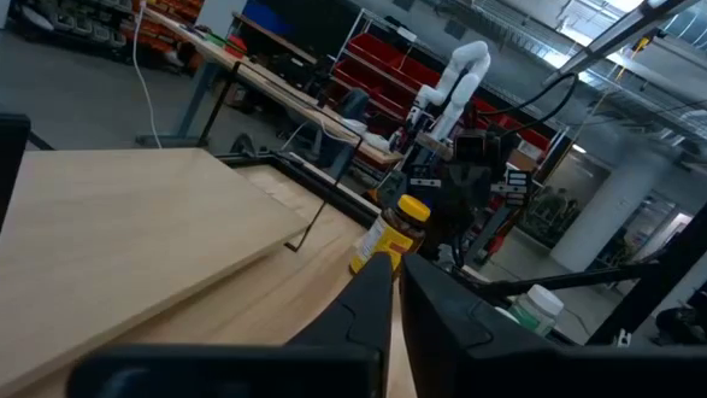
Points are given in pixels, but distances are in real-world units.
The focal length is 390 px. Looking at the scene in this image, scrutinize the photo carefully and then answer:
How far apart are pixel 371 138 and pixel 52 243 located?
1.95 metres

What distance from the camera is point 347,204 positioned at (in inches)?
31.84

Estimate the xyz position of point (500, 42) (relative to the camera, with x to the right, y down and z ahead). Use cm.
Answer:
(144.7, -153.4, 380.0)

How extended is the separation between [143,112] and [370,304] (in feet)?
10.14

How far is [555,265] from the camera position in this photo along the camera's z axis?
410.6 centimetres

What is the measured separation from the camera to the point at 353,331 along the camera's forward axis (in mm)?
63

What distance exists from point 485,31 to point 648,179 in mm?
2239

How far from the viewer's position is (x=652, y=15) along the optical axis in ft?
6.92

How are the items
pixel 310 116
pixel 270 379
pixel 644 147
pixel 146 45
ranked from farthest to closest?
pixel 644 147, pixel 146 45, pixel 310 116, pixel 270 379

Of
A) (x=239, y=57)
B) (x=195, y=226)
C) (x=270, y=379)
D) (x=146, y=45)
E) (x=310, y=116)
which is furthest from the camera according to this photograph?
(x=146, y=45)

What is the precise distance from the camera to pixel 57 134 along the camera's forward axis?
6.392 ft

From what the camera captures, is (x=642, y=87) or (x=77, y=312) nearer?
(x=77, y=312)

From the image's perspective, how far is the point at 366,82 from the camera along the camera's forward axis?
367.5cm

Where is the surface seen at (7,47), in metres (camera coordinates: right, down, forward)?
(-2.193, -0.960, 2.543)

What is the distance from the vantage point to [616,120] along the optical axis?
389.2cm

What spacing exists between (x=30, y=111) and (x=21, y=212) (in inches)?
89.58

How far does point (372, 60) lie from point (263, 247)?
3.56m

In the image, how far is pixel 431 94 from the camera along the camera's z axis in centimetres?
219.0

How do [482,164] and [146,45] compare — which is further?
[146,45]

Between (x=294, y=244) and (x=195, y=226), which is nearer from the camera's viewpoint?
(x=195, y=226)

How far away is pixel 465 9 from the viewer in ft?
12.37

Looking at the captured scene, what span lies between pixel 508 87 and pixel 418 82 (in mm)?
949

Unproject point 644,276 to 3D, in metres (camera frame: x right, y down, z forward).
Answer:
(0.515, 0.137, 0.664)
